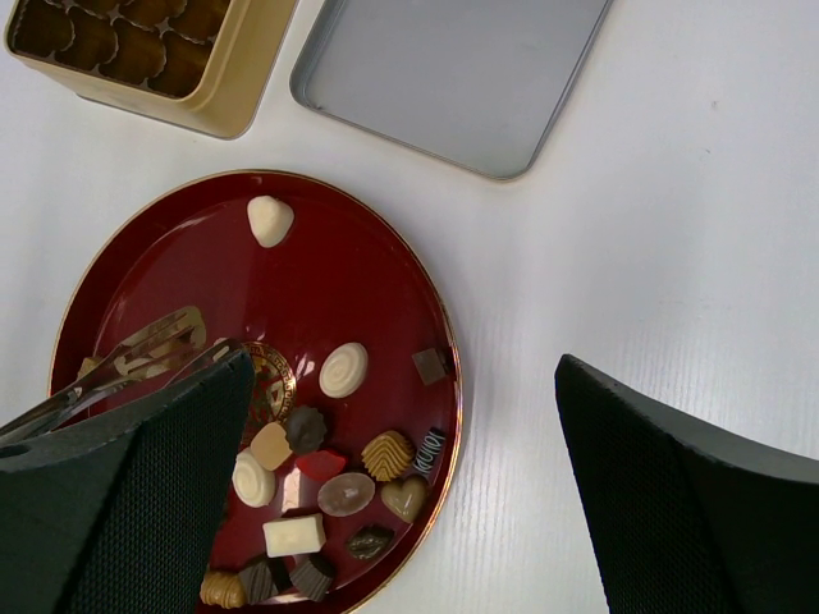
Prompt: Gripper needs clearance from the plate at pixel (342, 282). Right or left?
Response: right

Prompt: where is the cream-white chocolate at pixel (288, 536) relative to the plate at pixel (342, 282) in camera left/right, up/down, forward/back terms? [centimetres]
Response: left by 3.1; down by 16.1; back by 2.5

